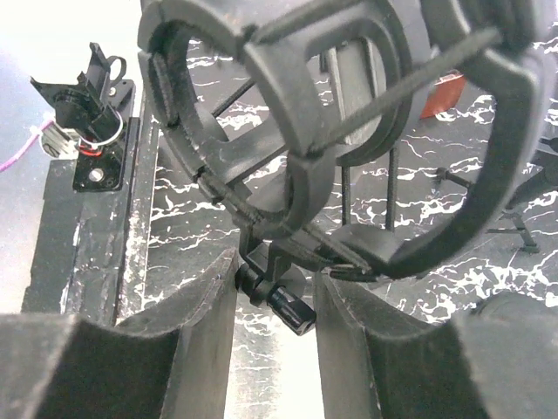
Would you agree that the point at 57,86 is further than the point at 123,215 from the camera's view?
No

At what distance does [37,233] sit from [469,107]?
0.665 metres

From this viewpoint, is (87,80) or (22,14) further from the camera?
(22,14)

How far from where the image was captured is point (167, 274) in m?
0.447

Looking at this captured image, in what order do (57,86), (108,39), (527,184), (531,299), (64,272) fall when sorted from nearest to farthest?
(527,184) < (57,86) < (531,299) < (64,272) < (108,39)

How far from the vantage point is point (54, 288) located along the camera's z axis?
1.453 ft

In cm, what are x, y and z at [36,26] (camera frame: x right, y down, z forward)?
(-44.0, -33.7, 61.2)

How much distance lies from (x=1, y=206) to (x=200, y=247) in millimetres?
302

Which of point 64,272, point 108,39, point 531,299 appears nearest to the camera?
point 531,299

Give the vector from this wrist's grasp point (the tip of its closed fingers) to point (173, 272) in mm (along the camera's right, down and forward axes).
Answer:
(-138, 59, 298)

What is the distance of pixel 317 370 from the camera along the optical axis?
402 millimetres

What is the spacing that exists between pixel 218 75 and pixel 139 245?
301 mm

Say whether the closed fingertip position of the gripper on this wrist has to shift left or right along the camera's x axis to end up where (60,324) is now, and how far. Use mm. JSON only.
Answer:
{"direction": "left", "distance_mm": 20}

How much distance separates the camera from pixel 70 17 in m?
0.621

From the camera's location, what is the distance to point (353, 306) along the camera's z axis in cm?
8.6

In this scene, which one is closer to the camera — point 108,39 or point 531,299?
point 531,299

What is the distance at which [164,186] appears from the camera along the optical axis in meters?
0.493

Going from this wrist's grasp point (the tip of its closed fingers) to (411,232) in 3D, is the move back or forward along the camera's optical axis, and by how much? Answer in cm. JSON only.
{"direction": "forward", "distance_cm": 31.1}

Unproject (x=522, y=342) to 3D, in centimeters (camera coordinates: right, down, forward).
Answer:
(2.3, 1.2, 3.2)

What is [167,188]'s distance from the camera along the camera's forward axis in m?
0.491

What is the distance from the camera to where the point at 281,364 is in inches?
15.96

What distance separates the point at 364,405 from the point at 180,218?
0.437 meters

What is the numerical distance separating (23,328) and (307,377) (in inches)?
16.27

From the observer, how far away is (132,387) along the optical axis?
4.8 cm

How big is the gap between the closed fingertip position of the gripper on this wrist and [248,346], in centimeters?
30.2

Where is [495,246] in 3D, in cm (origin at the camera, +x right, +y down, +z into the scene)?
(28.8, 4.5, 45.1)
